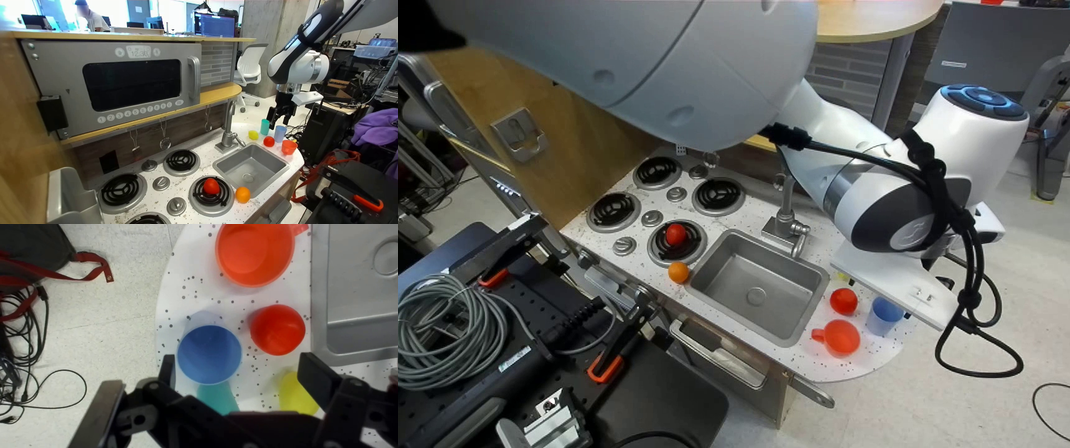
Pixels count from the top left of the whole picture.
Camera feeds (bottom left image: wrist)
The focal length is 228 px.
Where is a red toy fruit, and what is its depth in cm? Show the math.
Location: (277, 329)
Edge pixels: (254, 342), (301, 317)
Span in pixels = √((301 − 254)² + (342 − 317)²) = 53 px
Physical span ≈ 4.5 cm
Depth = focal length × physical span / span in pixels = 228 × 4.5 / 53 = 19.4 cm
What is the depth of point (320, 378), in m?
0.13
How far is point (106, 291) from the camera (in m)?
0.78
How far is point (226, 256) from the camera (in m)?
0.20
